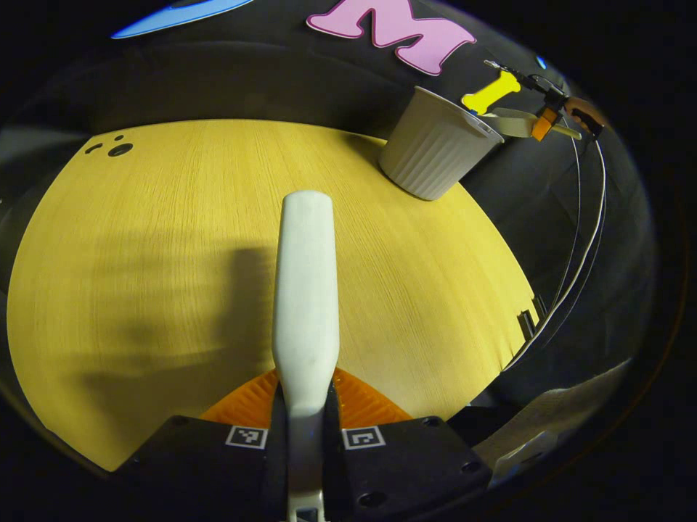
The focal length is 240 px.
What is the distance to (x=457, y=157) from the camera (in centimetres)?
36.7

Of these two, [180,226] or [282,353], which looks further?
[180,226]

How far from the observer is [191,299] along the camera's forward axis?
0.179m

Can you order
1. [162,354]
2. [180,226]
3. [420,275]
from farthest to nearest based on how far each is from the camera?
[420,275] > [180,226] > [162,354]

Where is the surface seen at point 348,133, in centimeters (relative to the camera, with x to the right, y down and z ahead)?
(1.6, -38.1, 53.3)

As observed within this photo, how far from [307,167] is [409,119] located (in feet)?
0.756

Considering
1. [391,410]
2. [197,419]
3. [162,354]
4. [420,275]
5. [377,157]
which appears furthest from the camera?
[377,157]

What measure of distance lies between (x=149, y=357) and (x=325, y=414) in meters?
0.169

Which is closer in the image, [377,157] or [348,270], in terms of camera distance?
[348,270]

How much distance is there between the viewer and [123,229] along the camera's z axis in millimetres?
173

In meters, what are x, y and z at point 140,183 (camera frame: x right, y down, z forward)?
(-0.283, -0.132, 0.210)

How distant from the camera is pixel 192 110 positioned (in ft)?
0.995

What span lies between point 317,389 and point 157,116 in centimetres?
58.8

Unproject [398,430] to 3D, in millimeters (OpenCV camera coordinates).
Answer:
(25, 74, 67)

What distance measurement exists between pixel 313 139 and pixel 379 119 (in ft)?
0.709

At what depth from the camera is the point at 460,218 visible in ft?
1.679

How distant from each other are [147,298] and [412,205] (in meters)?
0.453

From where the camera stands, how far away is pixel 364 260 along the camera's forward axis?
29.9 cm

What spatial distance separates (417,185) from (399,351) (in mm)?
358

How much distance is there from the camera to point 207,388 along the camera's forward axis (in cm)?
14.3

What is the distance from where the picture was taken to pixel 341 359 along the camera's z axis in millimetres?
216

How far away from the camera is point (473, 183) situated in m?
0.963

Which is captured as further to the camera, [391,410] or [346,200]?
[346,200]
